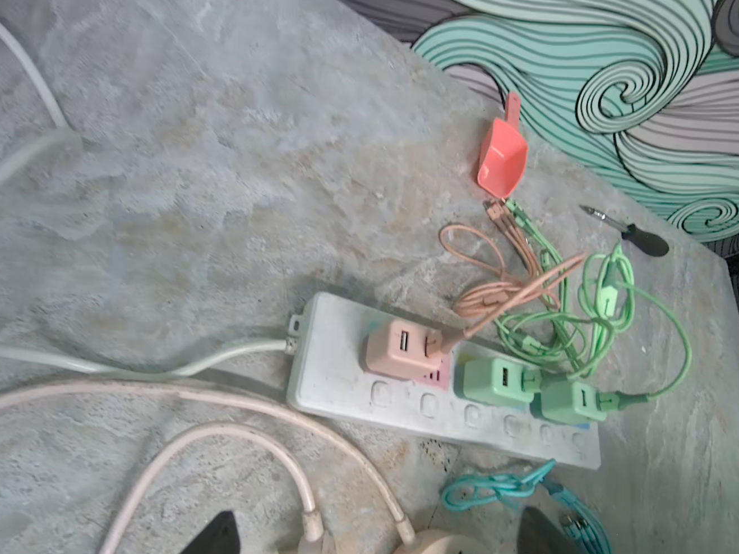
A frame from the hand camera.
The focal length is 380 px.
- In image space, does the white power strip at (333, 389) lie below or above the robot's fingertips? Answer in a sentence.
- The white power strip at (333, 389) appears above the robot's fingertips in the photo.
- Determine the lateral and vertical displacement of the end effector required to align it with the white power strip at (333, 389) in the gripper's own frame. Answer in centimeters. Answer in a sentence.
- To center the white power strip at (333, 389) on the tool axis, the gripper moves 2.9 cm to the left and 7.2 cm down.
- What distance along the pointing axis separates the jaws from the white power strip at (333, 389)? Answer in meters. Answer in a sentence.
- The fingertips would draw even with the white power strip at (333, 389) after a forward move of 0.145 m.
